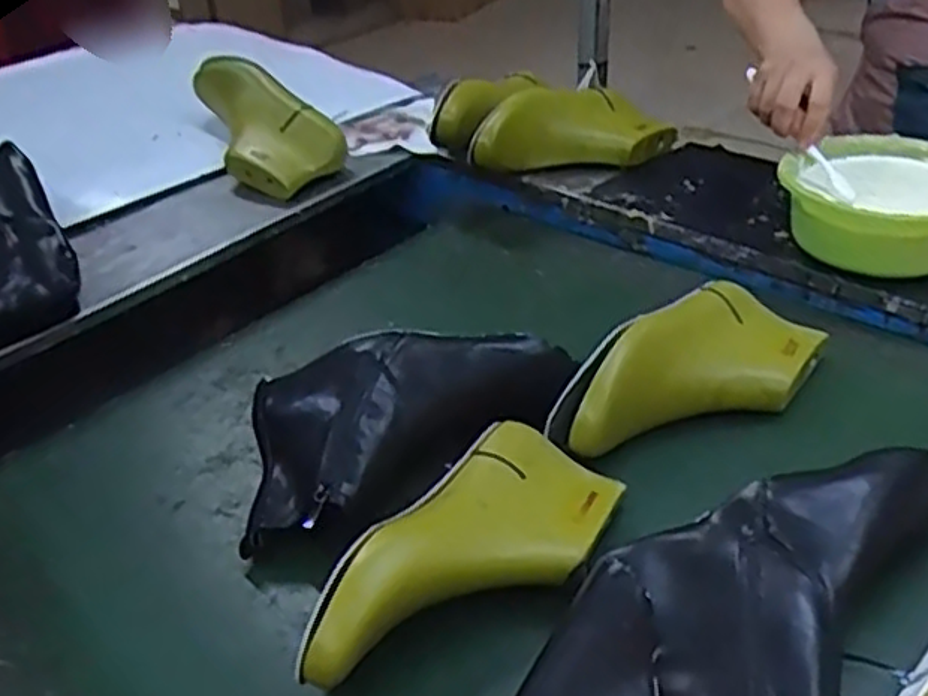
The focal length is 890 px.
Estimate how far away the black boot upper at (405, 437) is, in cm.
66.6
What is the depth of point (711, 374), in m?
0.656
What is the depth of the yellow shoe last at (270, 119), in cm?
107.9
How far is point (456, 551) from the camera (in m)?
0.531
